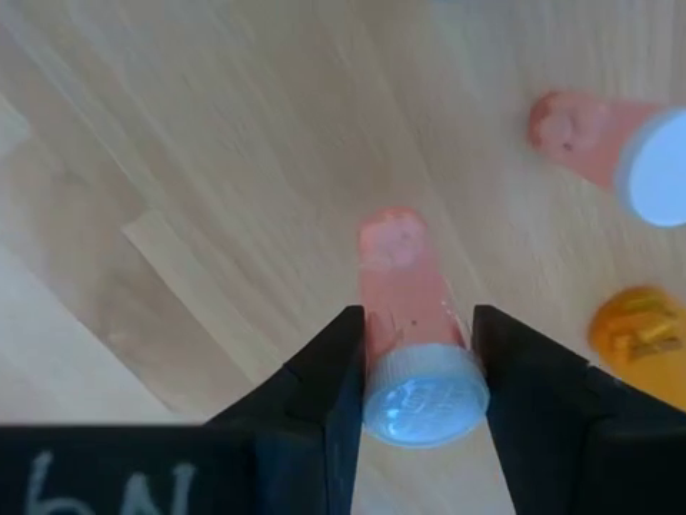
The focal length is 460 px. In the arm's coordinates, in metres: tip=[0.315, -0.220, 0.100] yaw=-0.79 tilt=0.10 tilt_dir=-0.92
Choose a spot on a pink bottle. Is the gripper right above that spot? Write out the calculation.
Pink bottle: pixel (405, 344)
Where the gripper would land: (413, 333)
Offset right in the image ≈ -0.005 m
Offset up in the image ≈ 0.006 m, after correcting for the viewing angle (in raw pixels, the point is below the landing spot)
Image right, in the arm's axes = (cos(yaw), sin(yaw)) = (cos(-0.79), sin(-0.79)) = (0.704, -0.710)
Image up, in the arm's axes = (-sin(yaw), cos(yaw)) = (0.710, 0.704)
Move = offset right × image right + offset up × image up = -0.005 × (0.704, -0.710) + 0.006 × (0.710, 0.704) = (0.001, 0.008) m
Goal = tip + move = (0.315, -0.220) + (0.001, 0.008) = (0.316, -0.212) m
Distance to move = √(0.001² + 0.008²) = 0.008 m
Lined up (within 0.02 m)? 0.008 < 0.02, so yes
